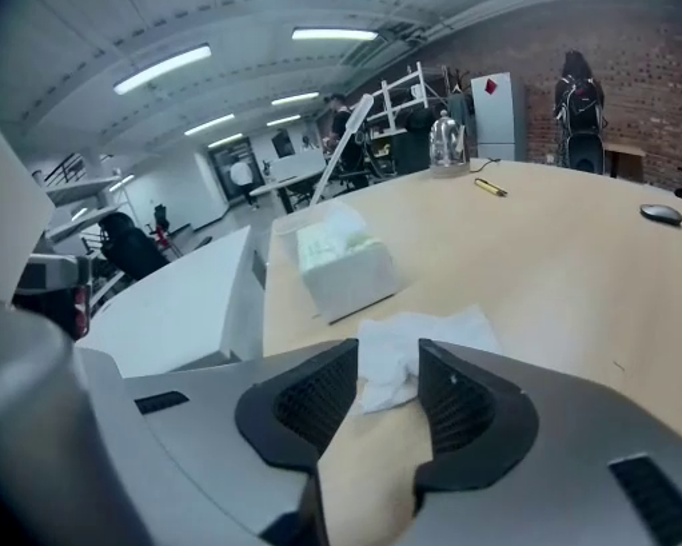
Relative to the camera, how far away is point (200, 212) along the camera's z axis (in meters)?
5.598

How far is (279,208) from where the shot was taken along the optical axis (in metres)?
4.587

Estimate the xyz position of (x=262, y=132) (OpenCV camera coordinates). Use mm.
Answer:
(-2535, -4041, 5135)

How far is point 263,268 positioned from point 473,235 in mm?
617

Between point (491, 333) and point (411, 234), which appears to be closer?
point (491, 333)

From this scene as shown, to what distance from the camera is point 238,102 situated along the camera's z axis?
387.1 cm

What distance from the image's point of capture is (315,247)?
0.225 meters

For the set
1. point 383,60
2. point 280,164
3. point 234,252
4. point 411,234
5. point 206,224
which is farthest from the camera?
point 206,224

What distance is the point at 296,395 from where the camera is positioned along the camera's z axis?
75 millimetres

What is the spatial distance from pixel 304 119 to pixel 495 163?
623.4 cm

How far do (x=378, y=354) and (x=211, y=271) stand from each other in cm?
47.8

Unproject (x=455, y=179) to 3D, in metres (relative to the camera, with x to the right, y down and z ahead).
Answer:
(0.378, -0.310, 0.554)

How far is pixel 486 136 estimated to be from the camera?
176.3 cm

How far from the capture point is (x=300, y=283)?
13.01 inches

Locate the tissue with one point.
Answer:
(414,339)

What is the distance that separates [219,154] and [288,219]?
7061 mm

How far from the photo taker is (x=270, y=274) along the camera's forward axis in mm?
390

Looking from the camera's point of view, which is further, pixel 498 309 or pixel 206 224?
pixel 206 224
